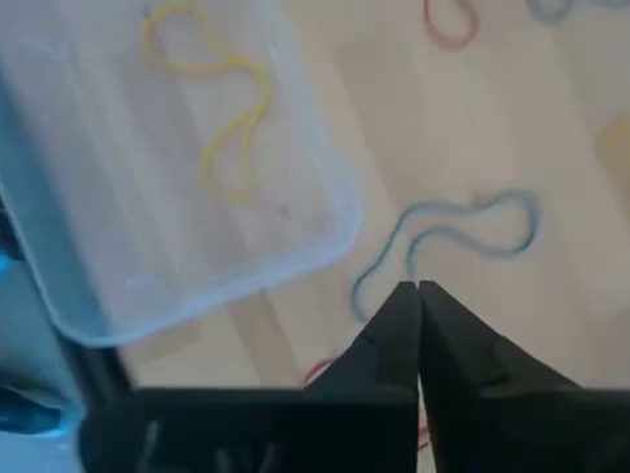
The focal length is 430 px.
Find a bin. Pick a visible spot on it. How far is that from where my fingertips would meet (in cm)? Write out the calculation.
Where the fingertips would meet: pixel (415, 310), depth ~ 10.9 cm
Bin: pixel (166, 171), depth ~ 25.4 cm
Ahead = object depth - fingertip depth = 25.4 - 10.9 = 14.5 cm
Right of the fingertips ~ -13.5 cm
Down from the fingertips ~ -5.8 cm
Distance = sqrt(ahead**2 + right**2 + down**2) = sqrt(14.5**2 + (-13.5)**2 + (-5.8)**2) = 20.6 cm
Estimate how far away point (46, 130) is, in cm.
24.9
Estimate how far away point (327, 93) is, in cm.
26.3
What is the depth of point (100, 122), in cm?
25.1
